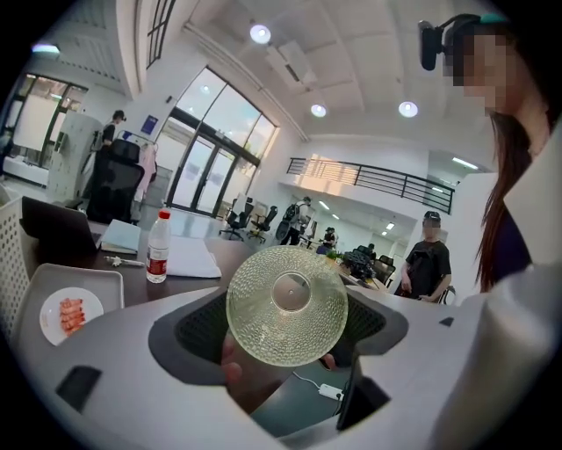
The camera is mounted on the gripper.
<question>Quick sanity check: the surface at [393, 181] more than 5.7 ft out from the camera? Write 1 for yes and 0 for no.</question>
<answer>1</answer>
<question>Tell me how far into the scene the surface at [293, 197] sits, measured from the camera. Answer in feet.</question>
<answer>20.9 ft</answer>
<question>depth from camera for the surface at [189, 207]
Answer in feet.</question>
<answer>11.7 ft</answer>
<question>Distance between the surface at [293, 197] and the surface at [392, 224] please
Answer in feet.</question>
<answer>14.3 ft</answer>
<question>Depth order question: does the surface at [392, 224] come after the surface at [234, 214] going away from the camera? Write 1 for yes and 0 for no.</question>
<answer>1</answer>
